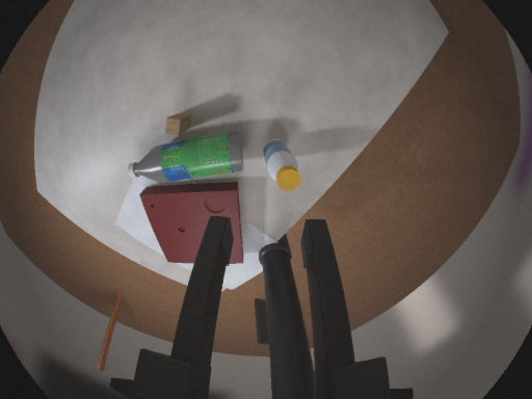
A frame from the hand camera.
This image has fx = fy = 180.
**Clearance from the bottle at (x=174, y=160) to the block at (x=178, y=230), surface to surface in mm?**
26

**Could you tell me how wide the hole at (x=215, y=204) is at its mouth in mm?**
43

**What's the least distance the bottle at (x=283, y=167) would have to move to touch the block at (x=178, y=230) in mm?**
76

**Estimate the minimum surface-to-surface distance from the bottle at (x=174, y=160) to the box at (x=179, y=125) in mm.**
13

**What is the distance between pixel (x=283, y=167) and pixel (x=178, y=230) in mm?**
284

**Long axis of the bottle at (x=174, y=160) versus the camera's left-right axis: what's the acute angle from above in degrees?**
4

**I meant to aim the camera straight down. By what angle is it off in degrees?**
32

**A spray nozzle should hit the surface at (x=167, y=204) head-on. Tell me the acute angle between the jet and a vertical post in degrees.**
0

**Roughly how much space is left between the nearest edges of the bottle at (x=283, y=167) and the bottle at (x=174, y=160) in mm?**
38

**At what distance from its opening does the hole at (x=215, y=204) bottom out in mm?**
4

